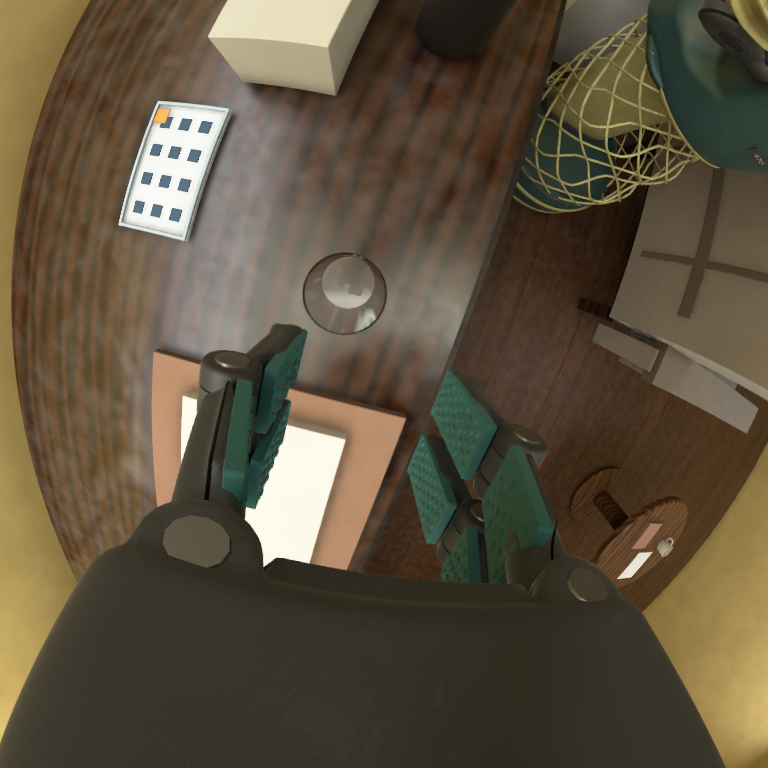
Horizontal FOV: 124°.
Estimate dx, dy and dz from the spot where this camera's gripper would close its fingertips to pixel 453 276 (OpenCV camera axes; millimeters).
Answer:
(91, -144, 278)

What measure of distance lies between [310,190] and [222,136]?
13.5cm

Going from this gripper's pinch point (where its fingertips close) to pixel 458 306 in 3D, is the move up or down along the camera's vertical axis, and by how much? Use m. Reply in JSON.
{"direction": "up", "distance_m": 0.110}

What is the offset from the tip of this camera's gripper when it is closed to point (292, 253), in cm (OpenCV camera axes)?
(-9.8, -16.7, 25.5)

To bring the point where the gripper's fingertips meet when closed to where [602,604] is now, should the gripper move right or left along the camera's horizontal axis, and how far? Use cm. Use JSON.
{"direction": "right", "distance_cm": 4.0}

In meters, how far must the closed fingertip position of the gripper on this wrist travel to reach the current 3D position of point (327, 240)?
0.32

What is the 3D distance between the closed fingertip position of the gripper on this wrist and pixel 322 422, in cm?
33.3

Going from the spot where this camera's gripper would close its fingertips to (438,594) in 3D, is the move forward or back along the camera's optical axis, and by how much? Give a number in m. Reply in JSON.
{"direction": "back", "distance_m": 0.087}

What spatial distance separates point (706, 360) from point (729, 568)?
12.521 feet

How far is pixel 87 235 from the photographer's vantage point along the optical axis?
0.34 metres

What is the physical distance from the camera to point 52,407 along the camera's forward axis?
42.8cm

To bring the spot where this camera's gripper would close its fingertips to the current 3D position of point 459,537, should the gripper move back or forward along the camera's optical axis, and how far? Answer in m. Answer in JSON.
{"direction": "back", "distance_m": 0.025}

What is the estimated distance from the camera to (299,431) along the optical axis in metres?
0.43

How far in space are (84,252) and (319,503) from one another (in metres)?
0.50

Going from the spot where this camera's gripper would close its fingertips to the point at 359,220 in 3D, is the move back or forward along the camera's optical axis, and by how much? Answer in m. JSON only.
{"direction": "forward", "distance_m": 0.246}

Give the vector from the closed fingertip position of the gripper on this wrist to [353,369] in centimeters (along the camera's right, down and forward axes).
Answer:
(-3.0, -3.3, 31.4)

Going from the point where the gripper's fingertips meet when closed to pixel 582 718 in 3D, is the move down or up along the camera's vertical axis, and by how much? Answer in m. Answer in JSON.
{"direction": "down", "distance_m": 0.019}

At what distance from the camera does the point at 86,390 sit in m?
0.42

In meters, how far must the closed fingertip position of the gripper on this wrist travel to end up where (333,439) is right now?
0.32

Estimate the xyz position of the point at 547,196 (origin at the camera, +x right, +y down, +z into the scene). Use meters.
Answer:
(0.627, -0.719, 1.128)
